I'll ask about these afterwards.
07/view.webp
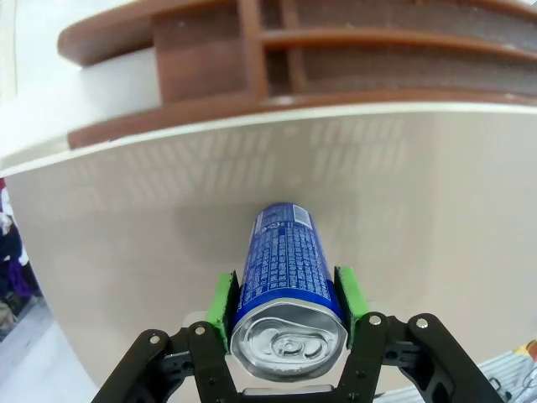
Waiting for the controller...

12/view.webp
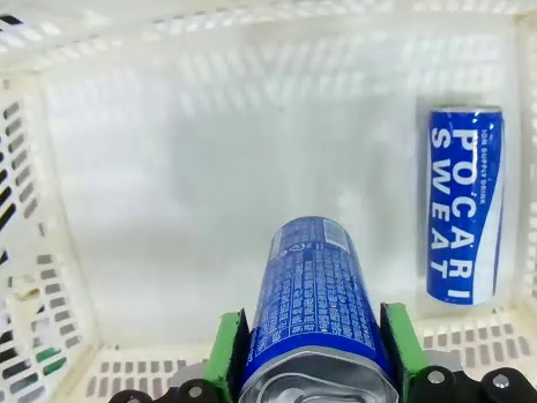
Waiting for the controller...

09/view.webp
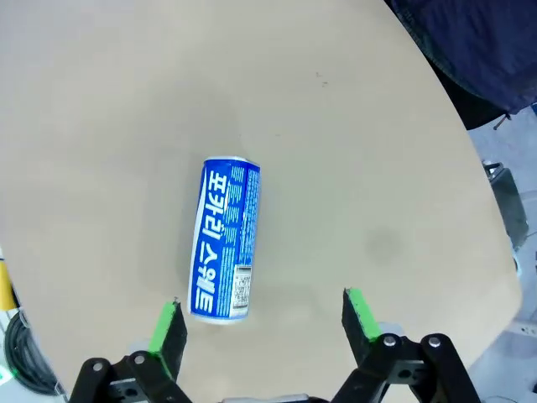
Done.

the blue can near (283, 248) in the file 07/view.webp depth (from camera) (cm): 15.3
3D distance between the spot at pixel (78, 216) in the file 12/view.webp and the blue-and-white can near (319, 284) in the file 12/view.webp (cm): 23.4
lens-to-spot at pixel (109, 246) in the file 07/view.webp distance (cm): 25.3
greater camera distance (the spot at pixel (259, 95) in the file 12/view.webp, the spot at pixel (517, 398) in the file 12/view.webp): spot at pixel (259, 95) in the file 12/view.webp
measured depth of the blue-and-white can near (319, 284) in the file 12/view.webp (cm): 14.4
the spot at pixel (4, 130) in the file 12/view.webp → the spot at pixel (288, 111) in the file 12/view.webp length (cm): 19.7
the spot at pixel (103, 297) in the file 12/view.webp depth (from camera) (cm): 32.3
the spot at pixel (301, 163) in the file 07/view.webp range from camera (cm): 23.4
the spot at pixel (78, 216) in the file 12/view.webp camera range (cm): 30.7
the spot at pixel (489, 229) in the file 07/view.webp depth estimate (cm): 25.5
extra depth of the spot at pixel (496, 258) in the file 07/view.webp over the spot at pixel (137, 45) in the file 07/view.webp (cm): 6.7
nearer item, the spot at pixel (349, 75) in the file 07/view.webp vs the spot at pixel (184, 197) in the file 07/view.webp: spot at pixel (349, 75) in the file 07/view.webp
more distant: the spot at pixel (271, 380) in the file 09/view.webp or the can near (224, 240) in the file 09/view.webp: spot at pixel (271, 380) in the file 09/view.webp
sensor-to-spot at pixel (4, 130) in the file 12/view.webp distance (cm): 24.3
